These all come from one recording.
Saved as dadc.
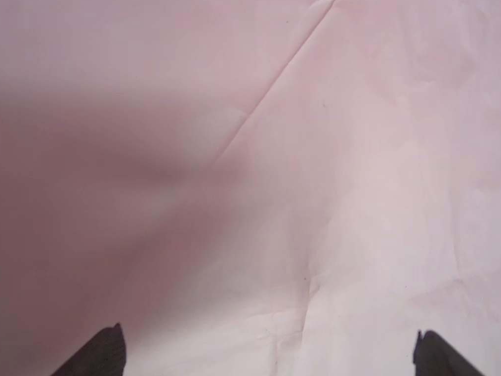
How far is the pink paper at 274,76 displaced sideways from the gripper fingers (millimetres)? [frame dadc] right: 5
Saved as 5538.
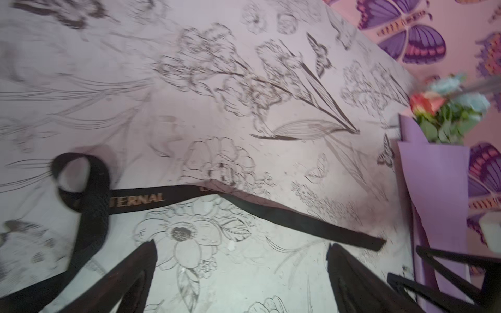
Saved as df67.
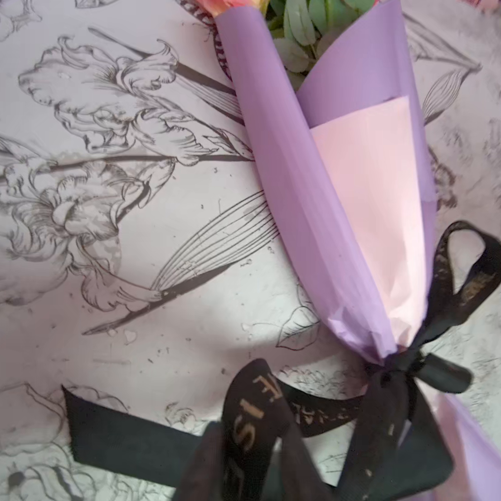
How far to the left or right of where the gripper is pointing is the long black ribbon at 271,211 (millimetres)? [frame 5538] right: 47
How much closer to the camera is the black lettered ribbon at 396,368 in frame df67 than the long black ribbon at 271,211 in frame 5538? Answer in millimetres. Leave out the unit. 75
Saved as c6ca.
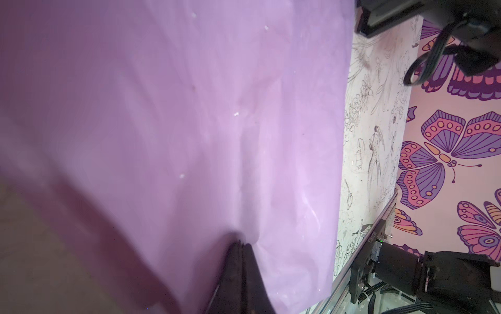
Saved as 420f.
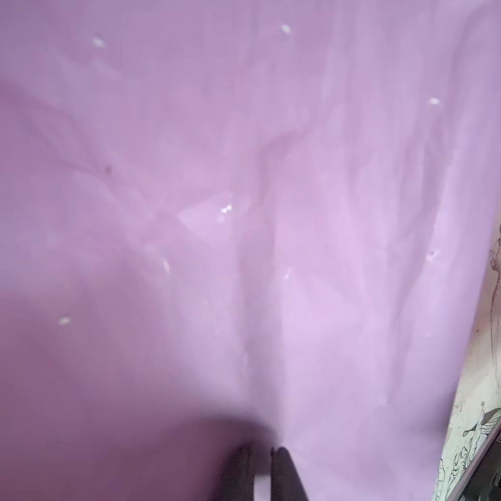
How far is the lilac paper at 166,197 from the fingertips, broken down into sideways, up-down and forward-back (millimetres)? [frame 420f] left: 16; up: 74; back: 2
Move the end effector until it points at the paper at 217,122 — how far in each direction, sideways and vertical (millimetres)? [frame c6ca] left: 8; up: 67
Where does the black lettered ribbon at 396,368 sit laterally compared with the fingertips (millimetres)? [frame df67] right: 92
